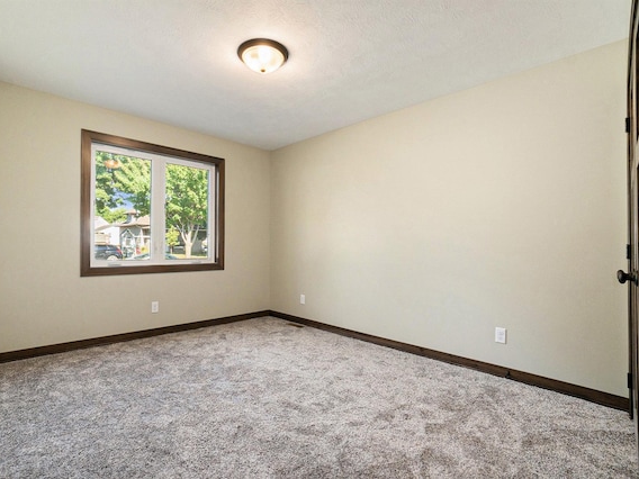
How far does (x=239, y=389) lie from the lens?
2583 mm

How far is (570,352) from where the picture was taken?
265cm

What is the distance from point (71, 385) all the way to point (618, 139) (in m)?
4.24

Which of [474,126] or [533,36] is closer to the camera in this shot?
[533,36]

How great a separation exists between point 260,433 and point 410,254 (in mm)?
2269

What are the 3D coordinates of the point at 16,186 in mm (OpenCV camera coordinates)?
(-2750, -485, 3100)

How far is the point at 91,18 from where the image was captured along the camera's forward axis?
7.18 ft

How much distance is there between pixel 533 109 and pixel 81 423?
380 centimetres

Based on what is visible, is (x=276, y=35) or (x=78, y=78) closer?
(x=276, y=35)

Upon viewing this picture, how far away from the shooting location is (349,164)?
422 centimetres

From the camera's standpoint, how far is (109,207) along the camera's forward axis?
12.3 feet

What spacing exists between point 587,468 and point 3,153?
15.3 ft

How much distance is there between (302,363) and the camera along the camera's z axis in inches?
125

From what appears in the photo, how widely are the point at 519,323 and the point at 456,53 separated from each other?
2139mm

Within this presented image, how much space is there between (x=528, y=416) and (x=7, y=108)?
476cm

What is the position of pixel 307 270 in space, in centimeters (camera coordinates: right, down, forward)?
(-16, 41, 472)

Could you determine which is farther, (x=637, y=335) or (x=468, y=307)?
(x=468, y=307)

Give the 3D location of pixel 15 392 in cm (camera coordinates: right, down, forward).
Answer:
(-213, 108, 240)

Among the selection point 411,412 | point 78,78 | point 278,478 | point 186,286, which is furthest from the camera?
point 186,286

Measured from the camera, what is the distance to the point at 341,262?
431 cm

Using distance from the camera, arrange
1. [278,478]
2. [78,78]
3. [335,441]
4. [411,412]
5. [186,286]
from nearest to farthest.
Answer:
[278,478], [335,441], [411,412], [78,78], [186,286]

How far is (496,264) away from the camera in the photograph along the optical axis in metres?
3.04

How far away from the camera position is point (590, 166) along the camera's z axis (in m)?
2.58
